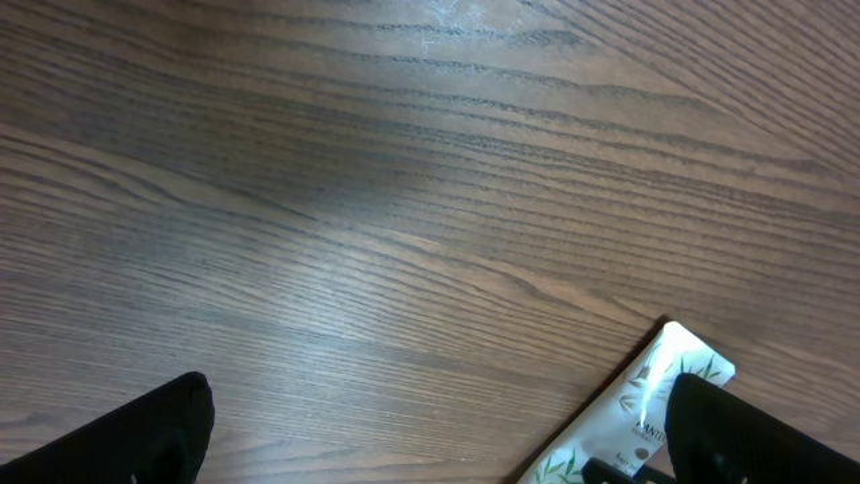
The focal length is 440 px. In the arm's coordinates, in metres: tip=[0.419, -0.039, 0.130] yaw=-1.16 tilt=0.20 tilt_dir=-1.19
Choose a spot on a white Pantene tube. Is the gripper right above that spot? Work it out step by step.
White Pantene tube: pixel (616, 432)
Spot straight below the gripper: (376, 189)
Error right in the image ≈ 0.164 m
Error up in the image ≈ -0.191 m
Image right, in the arm's axes = (cos(yaw), sin(yaw)) = (cos(-1.16), sin(-1.16)) = (0.399, -0.917)
Image up, in the arm's axes = (-sin(yaw), cos(yaw)) = (0.917, 0.399)
Move = error right × image right + error up × image up = 0.164 × (0.399, -0.917) + (-0.191) × (0.917, 0.399) = (-0.110, -0.227) m
New position = tip + move = (0.419, -0.039) + (-0.110, -0.227) = (0.309, -0.266) m
Distance to move = √((-0.110)² + (-0.227)²) = 0.252 m
Lined up (within 0.02 m)? 0.252 ≥ 0.02, so no
